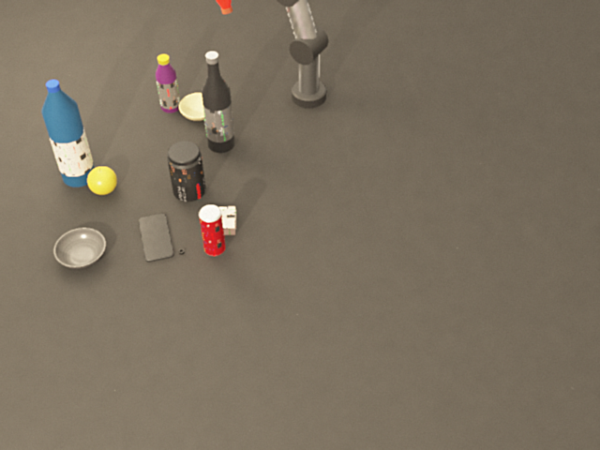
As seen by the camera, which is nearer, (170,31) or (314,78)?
(314,78)

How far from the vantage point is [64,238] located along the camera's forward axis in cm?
204.6

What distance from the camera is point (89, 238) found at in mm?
2064

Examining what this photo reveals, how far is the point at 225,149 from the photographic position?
2276 mm

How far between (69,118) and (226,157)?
0.438m

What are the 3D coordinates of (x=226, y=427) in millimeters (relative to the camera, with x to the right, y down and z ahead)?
(-153, 423, 1733)

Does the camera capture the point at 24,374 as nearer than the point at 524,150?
Yes

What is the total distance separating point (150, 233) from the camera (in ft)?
6.820

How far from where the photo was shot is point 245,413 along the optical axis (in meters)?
1.754

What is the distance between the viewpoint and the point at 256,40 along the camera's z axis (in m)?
2.620

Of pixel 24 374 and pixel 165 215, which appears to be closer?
pixel 24 374

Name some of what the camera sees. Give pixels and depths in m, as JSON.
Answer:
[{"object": "bowl", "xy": [192, 107], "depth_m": 2.403}, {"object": "bottle", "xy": [167, 85], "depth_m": 2.320}]

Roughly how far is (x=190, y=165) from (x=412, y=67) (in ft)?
2.742

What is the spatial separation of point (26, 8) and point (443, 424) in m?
1.935

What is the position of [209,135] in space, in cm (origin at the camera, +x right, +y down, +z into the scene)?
(-24.4, -24.2, 224.7)

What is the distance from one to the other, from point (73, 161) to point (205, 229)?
431 mm

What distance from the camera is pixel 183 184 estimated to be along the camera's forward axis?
6.906 ft

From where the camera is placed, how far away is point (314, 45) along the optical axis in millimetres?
2254
